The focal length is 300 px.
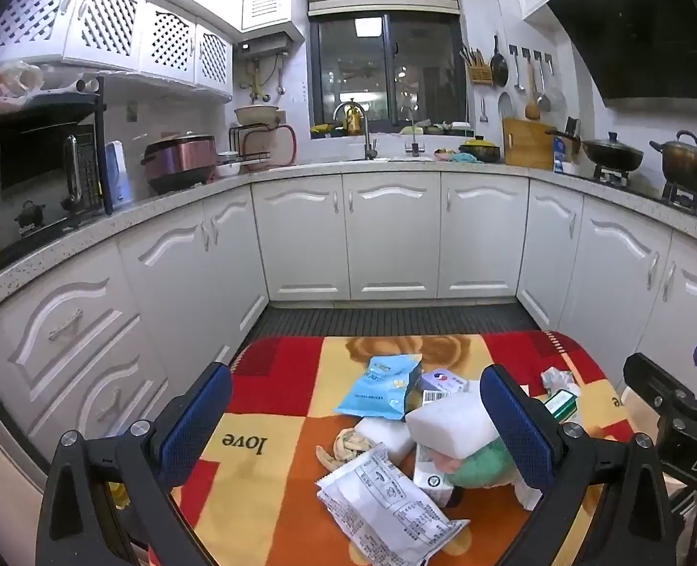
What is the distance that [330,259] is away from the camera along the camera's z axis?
58.35 inches

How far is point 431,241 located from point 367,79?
1261 millimetres

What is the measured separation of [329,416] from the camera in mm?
331

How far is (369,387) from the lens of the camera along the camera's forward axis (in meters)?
0.31

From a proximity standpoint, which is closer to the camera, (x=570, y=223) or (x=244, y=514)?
(x=244, y=514)

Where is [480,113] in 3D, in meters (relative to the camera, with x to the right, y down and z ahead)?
(0.847, -1.103, 1.543)

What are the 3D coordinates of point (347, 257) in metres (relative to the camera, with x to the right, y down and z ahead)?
(-0.004, -0.126, 1.470)

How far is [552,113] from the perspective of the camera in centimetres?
121.6

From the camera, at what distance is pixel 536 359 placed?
1.229ft

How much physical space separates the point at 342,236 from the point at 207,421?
53.78 inches

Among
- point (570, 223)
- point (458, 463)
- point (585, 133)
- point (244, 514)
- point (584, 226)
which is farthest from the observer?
point (585, 133)

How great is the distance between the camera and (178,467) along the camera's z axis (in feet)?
0.20

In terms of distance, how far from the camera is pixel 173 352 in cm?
76.1

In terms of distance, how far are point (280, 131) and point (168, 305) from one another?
143.9 centimetres

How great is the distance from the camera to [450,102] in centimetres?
166.8

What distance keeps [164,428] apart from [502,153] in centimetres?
187.6

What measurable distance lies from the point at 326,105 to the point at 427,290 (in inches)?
55.67

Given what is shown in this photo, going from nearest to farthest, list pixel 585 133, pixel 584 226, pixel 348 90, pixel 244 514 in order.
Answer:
pixel 244 514, pixel 584 226, pixel 585 133, pixel 348 90

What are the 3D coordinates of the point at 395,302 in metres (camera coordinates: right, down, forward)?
(0.248, 0.103, 1.554)

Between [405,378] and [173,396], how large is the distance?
2.524 ft

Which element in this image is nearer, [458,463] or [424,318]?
[458,463]

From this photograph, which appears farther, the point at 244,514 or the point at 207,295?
the point at 207,295

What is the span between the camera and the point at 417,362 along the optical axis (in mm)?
354
